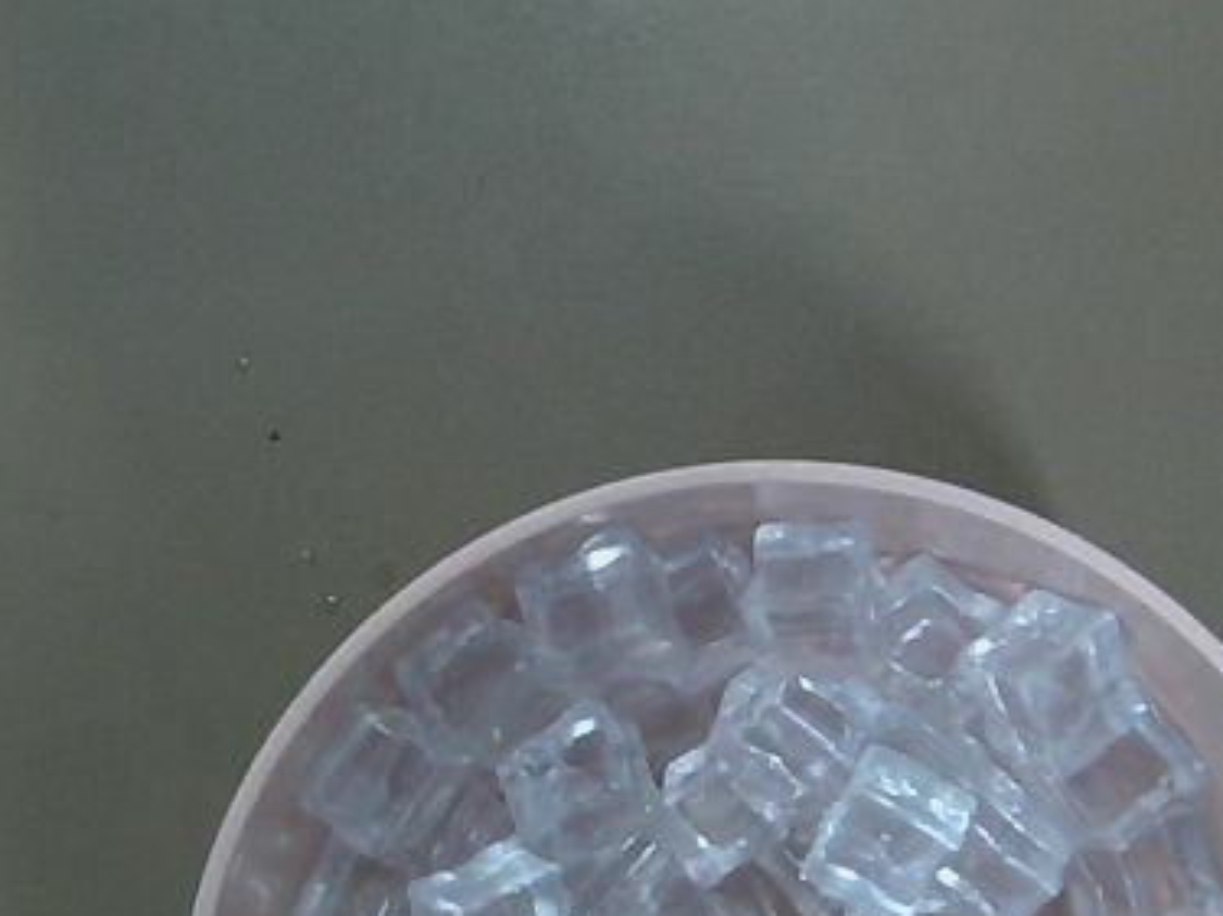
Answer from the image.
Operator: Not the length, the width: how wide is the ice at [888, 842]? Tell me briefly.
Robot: I'd say 2.2 cm.
